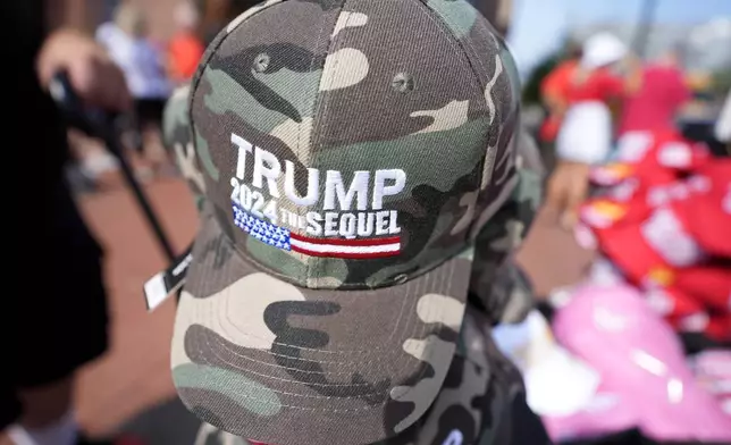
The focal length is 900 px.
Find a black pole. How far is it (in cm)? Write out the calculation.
Position in the image: (114, 145)
Endpoints: (59, 73), (173, 259)
Apparent size = √((173 − 59)² + (259 − 73)²) = 218 px
Physical size ≈ 49.4 cm
Depth = focal length × physical size / apparent size = 900 × 49.4 / 218 = 203.9 cm
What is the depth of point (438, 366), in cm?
162.1
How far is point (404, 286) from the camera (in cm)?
165.9
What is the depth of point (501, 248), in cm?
174.1
